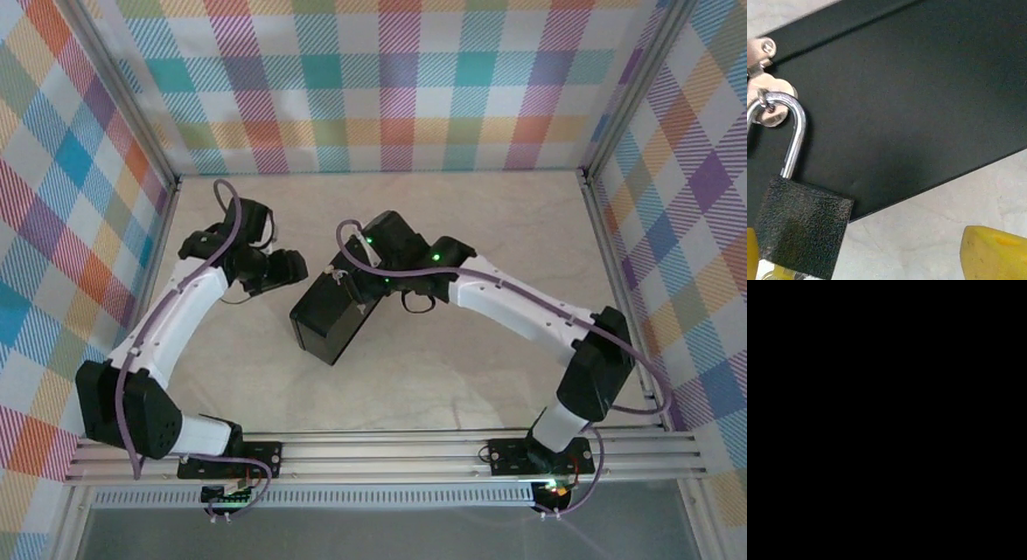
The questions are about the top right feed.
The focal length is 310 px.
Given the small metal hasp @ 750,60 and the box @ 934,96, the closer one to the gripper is the box.
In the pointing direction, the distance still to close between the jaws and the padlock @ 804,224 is 13 mm.
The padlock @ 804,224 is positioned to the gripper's left.
